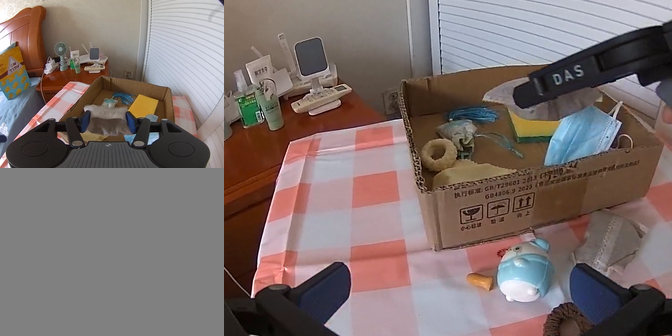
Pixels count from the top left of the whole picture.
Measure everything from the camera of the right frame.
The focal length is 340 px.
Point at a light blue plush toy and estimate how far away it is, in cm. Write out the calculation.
Position in the image: (525, 266)
Endpoints: (495, 276), (553, 266)
Size in the image = √((553 - 495)² + (276 - 266)²) = 59 px
Physical size ≈ 4.5 cm
Depth = focal length × physical size / size in the image = 340 × 4.5 / 59 = 25.9 cm
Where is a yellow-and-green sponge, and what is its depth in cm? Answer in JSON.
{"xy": [532, 128], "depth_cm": 39.7}
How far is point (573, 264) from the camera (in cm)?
29.0
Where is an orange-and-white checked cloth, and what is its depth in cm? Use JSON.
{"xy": [382, 207], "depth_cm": 35.6}
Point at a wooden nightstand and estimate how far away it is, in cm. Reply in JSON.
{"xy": [250, 162], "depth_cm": 52.7}
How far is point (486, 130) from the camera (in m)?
0.439
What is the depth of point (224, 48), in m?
0.653
